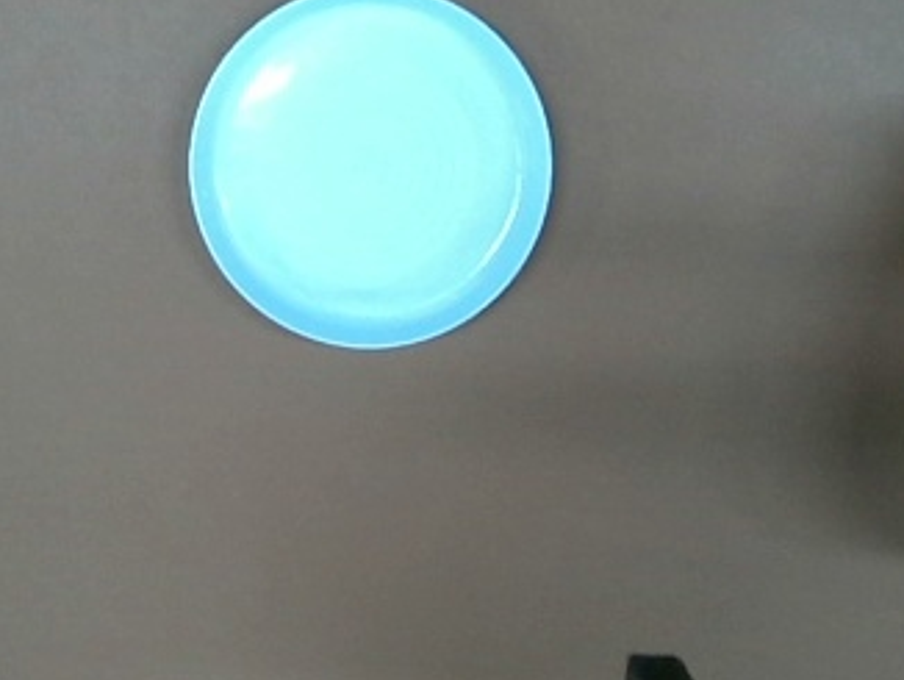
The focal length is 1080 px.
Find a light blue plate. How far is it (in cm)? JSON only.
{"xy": [370, 159], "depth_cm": 56.5}
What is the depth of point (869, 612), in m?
0.61
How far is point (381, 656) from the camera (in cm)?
61.9
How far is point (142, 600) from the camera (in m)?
0.61
